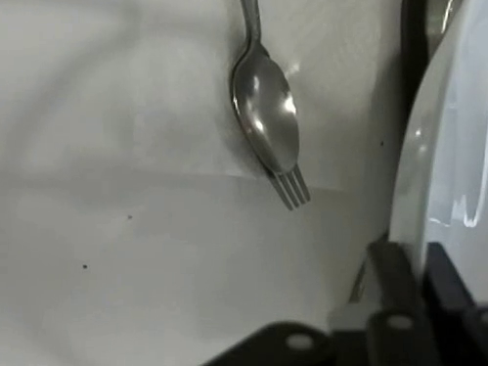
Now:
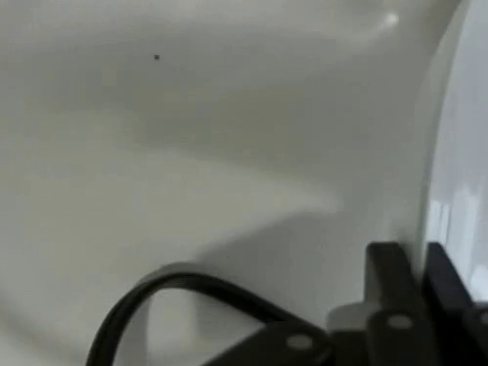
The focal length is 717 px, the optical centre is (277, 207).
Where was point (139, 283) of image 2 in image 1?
out of view
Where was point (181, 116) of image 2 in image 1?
[97, 319]
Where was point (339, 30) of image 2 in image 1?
[247, 255]
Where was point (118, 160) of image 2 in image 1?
[36, 352]
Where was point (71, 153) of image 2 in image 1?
out of view
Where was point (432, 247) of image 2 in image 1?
on the gripper
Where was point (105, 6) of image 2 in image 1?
[53, 230]
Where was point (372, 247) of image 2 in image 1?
on the gripper
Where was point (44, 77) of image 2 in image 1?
out of view
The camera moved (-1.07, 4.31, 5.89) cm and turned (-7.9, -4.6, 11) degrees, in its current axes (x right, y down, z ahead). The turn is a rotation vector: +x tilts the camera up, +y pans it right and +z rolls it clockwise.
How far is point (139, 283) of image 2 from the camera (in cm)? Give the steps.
Match in image 1: out of view, so can't triangulate
Depth ≈ 21.7 cm
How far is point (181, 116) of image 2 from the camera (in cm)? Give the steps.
Match in image 1: (97, 319)
Lens distortion: small
With the camera's turn undone = (97, 319) rotated by (7.9, 4.6, -11) degrees = (173, 245)
Parallax in y = 245 - 116 = 129 px
Pixels from centre = 245 - 207 = 38 px
Depth = (focal length * move down - pixels from centre * move ahead) / parallax = (717 * 4.31 - 38 * 5.89) / 129 = (3090.27 - 223.82) / 129 = 2866.45 / 129 = 22.2 cm
